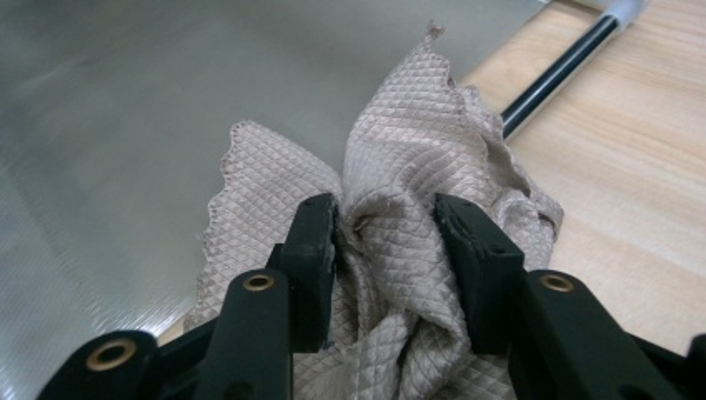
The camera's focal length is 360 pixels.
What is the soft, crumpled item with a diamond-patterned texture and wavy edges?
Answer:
A cloth
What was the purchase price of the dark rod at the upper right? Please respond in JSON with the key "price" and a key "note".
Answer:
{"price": null, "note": "The price cannot be determined from the photo."}
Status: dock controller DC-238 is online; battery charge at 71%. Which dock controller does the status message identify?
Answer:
DC-238
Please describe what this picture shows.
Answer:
A black two-fingered gripper holds a bunched, textured beige cloth above a light wood-grain surface and a silvery-grey sheet, with a dark rod lying at the upper right.
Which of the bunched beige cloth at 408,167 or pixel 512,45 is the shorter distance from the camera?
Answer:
The bunched beige cloth at 408,167, by the look of it.
